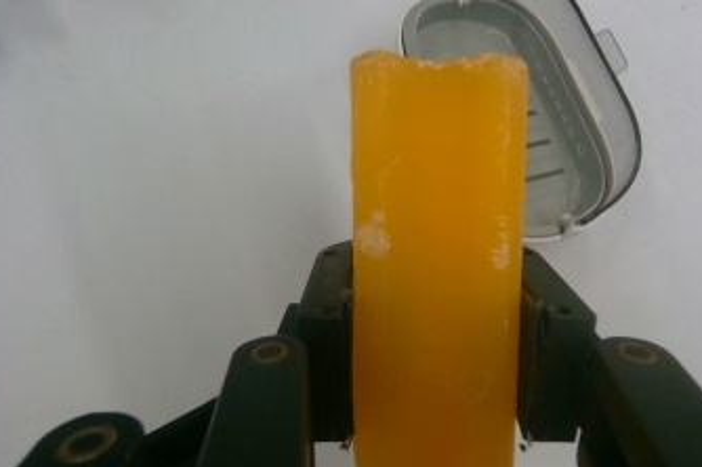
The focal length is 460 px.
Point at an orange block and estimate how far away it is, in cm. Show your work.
Position in the image: (438, 110)
Opposite edges: (354, 278), (520, 278)
Span in pixels = 520 - 354 = 166 px
Actual span ≈ 2.9 cm
Distance = focal length · actual span / span in pixels = 460 · 2.9 / 166 = 8.0 cm
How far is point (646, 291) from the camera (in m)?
0.238
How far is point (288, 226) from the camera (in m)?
0.235
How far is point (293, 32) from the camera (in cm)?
25.7
